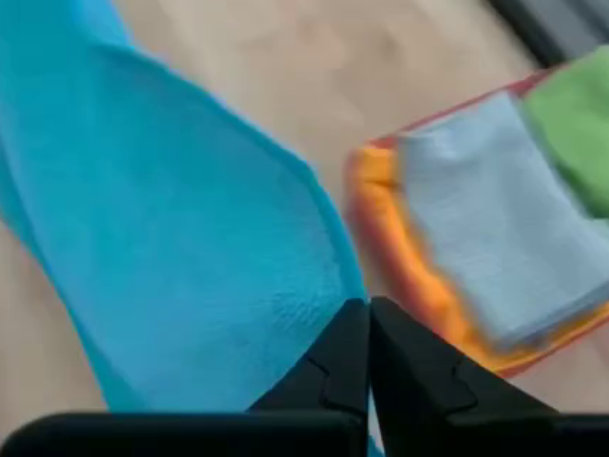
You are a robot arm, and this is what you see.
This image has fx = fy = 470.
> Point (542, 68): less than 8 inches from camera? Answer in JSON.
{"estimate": false}
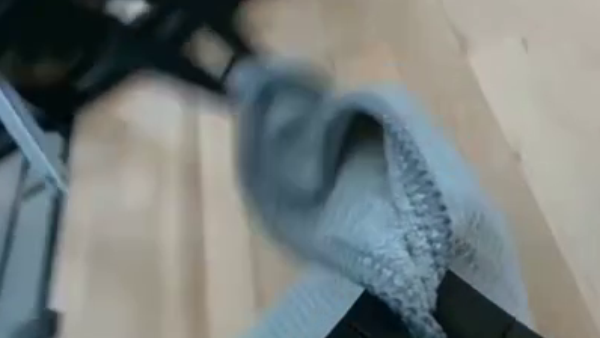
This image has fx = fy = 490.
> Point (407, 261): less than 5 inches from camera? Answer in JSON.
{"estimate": true}
